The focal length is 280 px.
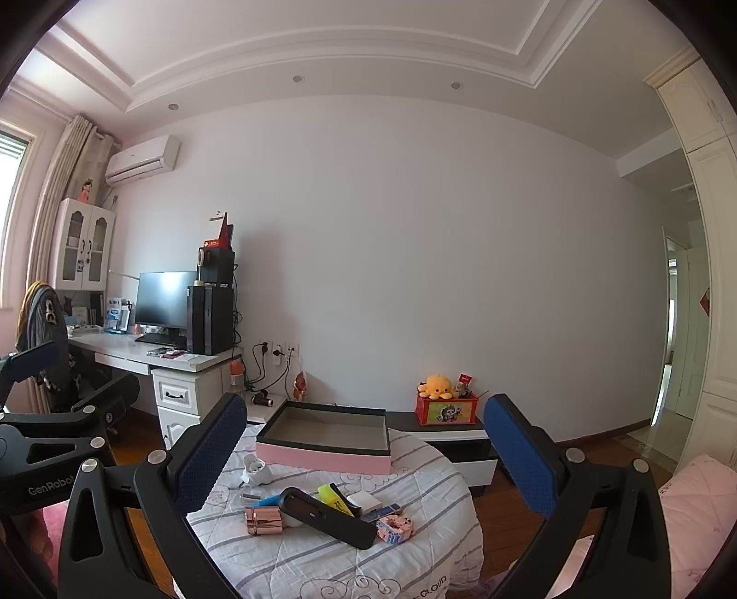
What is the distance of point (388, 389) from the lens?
66.62 inches

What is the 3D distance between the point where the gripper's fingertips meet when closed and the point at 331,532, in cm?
33.2

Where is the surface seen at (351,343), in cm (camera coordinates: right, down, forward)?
(-7.0, 16.8, 168.9)

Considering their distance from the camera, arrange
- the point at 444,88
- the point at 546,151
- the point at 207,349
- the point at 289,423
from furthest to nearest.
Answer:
the point at 546,151 > the point at 444,88 > the point at 207,349 > the point at 289,423

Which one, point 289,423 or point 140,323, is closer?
point 289,423

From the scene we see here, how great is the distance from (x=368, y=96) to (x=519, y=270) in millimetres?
1660

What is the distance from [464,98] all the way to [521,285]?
4.722ft

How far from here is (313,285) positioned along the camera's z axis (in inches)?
66.25

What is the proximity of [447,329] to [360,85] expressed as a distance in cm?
181.2

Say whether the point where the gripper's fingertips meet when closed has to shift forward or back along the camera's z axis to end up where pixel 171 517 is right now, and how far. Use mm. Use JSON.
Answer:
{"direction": "back", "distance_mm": 87}

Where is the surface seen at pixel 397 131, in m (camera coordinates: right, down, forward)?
(0.234, -1.277, 1.659)

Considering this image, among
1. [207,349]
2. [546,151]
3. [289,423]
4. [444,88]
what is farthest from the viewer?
[546,151]

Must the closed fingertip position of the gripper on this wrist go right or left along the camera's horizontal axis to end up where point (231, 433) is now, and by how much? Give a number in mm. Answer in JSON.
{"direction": "left", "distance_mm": 51}

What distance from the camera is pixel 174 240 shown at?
1.699 meters

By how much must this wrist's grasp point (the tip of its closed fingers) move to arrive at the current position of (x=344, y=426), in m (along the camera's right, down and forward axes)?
(-0.053, 0.270, 0.616)

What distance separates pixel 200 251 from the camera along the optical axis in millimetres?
1366

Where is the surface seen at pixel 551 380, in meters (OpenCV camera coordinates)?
(1.351, 0.467, 1.678)

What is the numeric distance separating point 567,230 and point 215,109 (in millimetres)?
2960

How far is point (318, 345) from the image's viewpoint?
169.1 cm

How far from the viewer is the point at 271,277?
1684 millimetres

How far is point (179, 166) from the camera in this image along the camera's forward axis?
1.689 m

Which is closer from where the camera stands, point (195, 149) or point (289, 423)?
point (289, 423)

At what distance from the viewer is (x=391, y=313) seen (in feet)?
5.520

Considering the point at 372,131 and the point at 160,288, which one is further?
the point at 372,131

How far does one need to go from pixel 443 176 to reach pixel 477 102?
0.760 meters

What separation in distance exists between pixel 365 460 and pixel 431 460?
163 millimetres

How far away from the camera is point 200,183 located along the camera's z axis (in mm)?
1688
